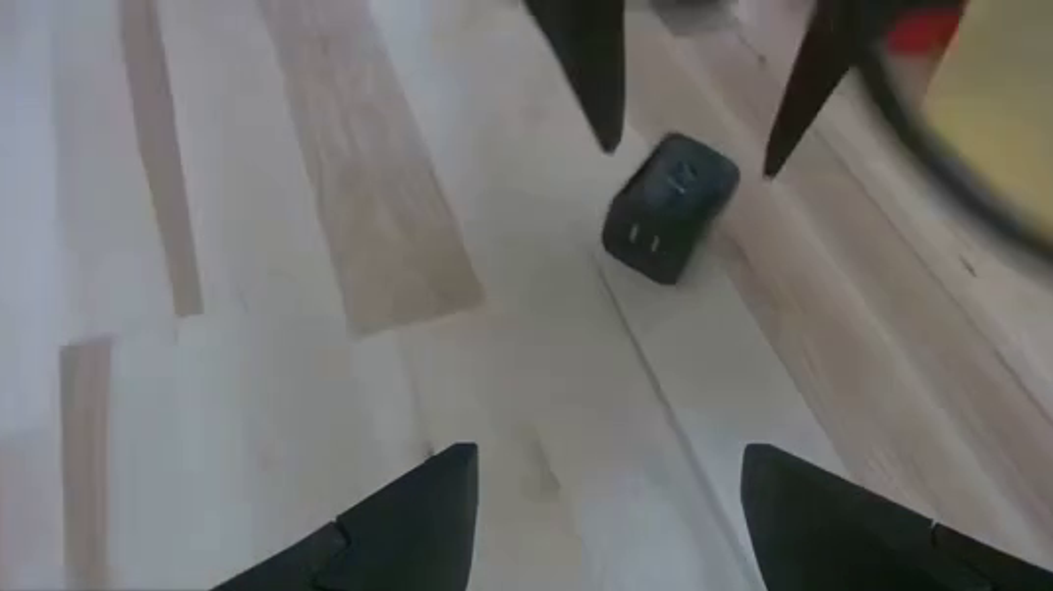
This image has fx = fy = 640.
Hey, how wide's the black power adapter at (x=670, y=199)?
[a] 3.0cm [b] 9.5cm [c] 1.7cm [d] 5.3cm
[a] 3.0cm
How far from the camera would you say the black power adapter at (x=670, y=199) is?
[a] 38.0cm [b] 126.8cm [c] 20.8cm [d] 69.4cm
[c] 20.8cm
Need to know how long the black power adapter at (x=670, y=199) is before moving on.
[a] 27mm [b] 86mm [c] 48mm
[c] 48mm
